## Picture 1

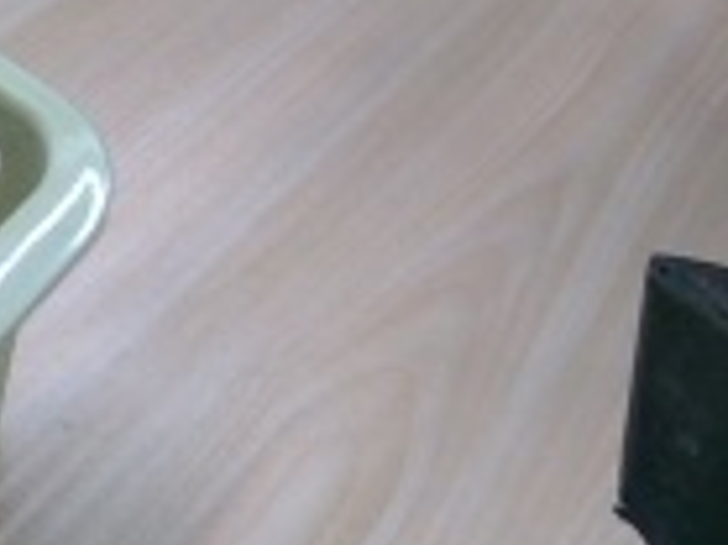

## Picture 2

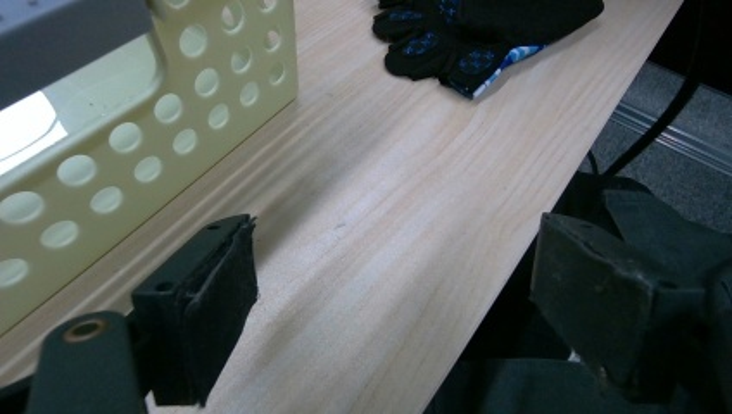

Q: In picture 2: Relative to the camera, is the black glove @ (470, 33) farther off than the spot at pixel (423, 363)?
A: yes
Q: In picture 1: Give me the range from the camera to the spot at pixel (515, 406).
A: 0.259 m
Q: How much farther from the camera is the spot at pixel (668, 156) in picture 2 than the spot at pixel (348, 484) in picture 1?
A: 1.043 m
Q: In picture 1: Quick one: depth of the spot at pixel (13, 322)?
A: 0.135 m
